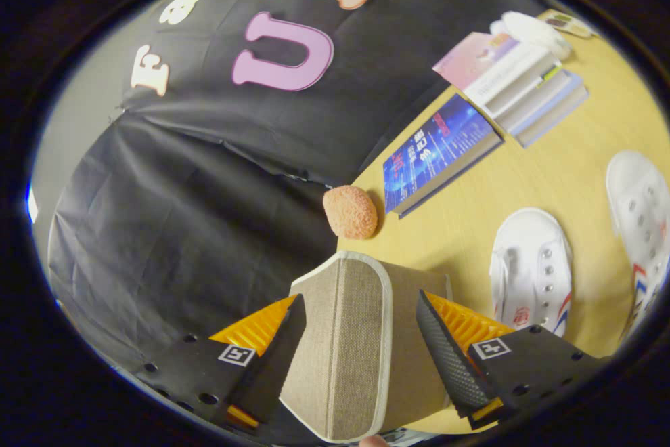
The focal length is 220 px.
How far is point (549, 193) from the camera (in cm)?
18.8
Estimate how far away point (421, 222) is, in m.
0.382
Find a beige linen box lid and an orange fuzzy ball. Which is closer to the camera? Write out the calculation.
Beige linen box lid: pixel (343, 324), depth ≈ 16.3 cm
Orange fuzzy ball: pixel (349, 212), depth ≈ 48.6 cm
Compare the depths: 16.3 < 48.6
Closer to the camera: beige linen box lid
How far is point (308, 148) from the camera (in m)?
0.766
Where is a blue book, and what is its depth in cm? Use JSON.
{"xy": [441, 152], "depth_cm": 34.7}
